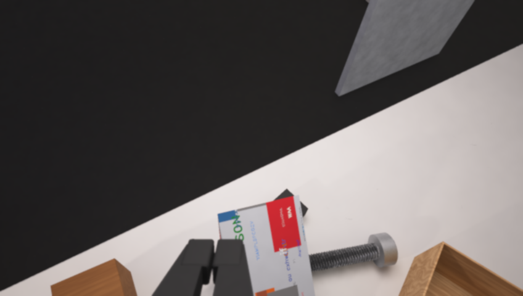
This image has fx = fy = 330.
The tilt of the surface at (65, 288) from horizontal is 0 deg.
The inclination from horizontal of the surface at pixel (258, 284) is 37 deg.
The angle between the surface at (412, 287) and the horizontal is 90 deg.
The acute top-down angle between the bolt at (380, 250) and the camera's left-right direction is 11 deg.
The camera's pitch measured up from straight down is 33 deg.
